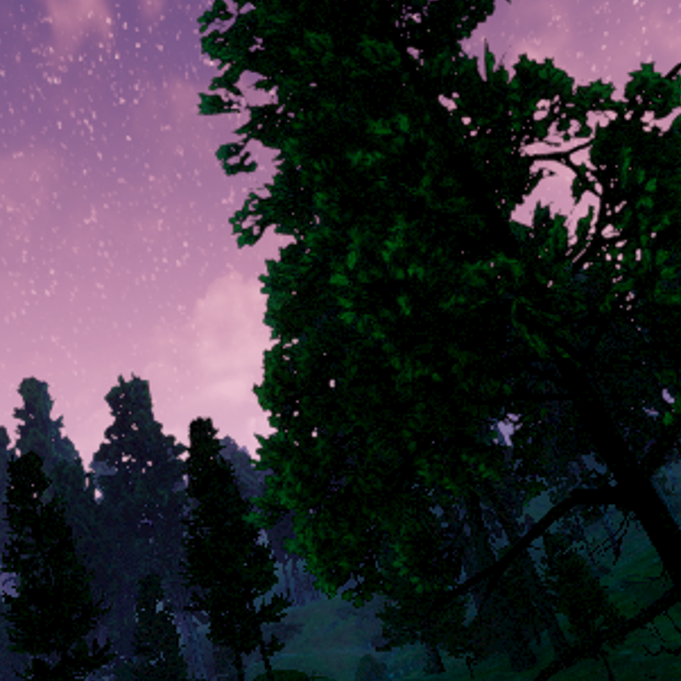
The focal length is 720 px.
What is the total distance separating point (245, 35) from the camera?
11012 mm

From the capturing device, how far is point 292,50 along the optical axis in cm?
825

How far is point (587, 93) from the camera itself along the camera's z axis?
7.17 m

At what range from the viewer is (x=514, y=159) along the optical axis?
9.08 meters

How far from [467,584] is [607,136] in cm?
586

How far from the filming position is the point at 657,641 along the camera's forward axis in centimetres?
4004

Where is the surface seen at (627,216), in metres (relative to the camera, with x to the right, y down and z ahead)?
(2.41, -1.07, 6.55)

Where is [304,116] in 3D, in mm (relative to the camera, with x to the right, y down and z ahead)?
(-539, -2920, 9434)

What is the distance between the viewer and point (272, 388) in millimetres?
7730

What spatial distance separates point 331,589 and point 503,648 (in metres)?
69.3

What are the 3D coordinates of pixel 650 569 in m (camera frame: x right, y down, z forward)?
(25.44, 19.20, 64.19)

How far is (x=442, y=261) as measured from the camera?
36.3ft

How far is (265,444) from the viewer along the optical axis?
9363mm

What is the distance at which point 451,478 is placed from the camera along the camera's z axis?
8.28m
